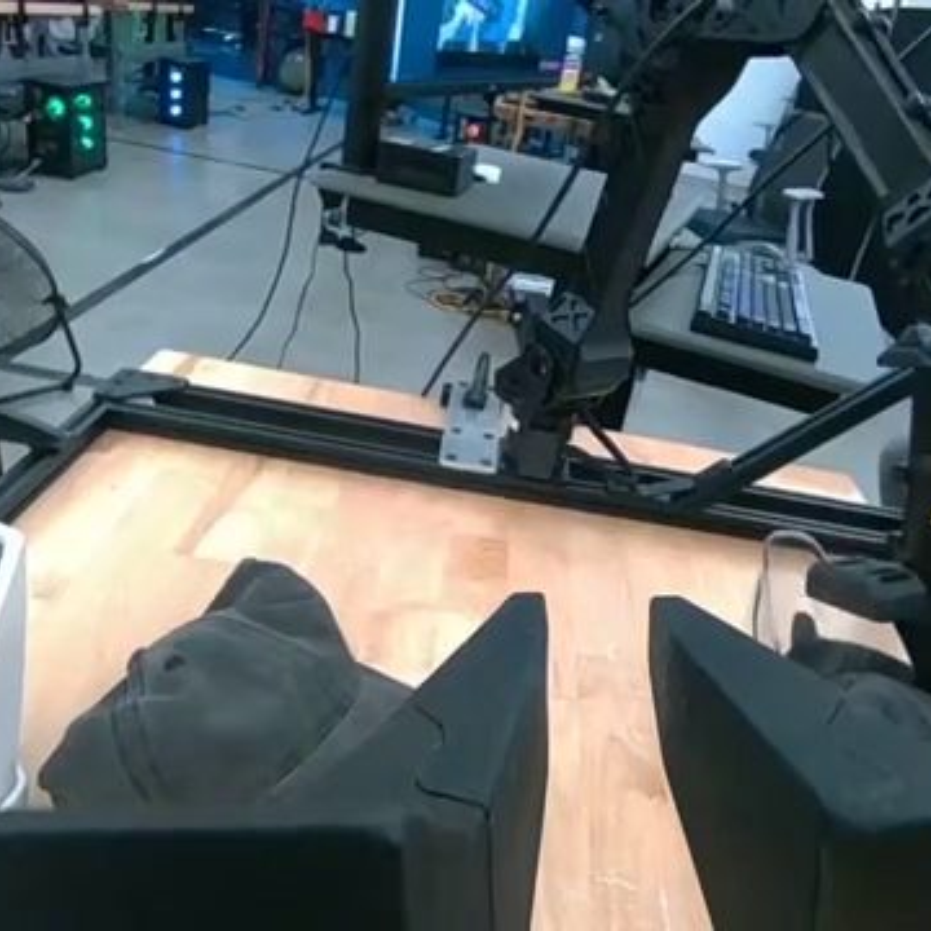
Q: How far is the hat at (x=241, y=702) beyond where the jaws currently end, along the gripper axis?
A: 24.2 cm.
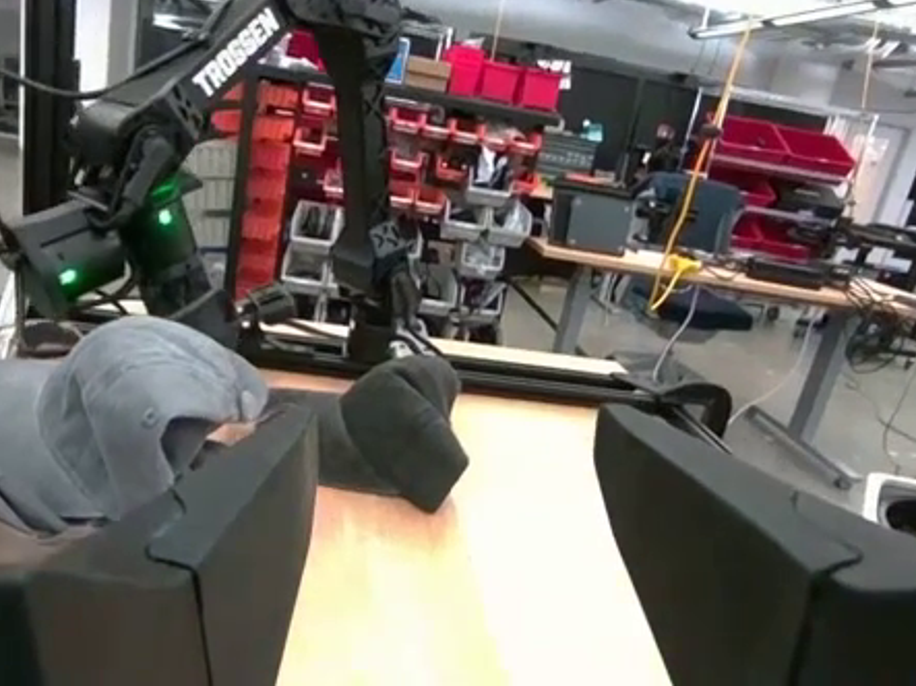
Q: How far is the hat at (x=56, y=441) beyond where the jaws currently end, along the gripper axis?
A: 20.4 cm.
